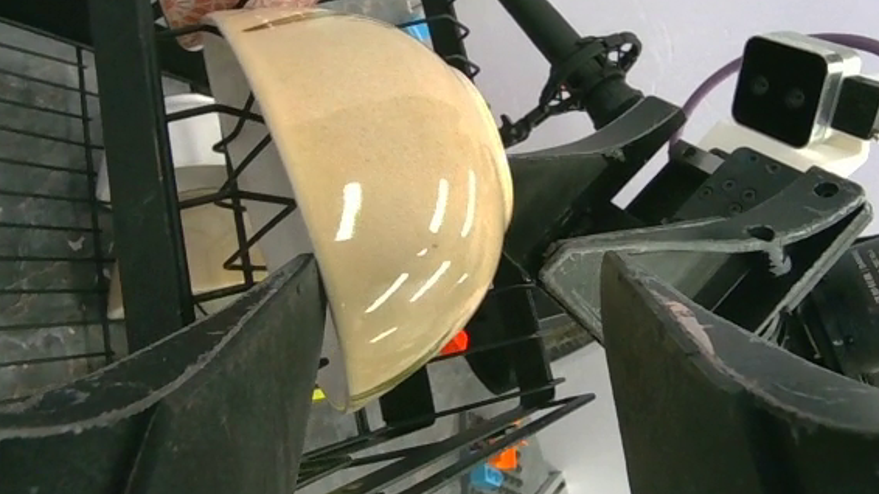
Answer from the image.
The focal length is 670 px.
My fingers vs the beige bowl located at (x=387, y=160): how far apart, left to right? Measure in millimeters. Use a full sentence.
The off-center distance of the beige bowl located at (x=387, y=160) from the gripper centerline is 16 mm left.

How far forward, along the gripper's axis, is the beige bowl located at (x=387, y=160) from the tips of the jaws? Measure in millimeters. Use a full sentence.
Along the tool axis, the beige bowl located at (x=387, y=160) sits beyond the tool tip by 17 mm.

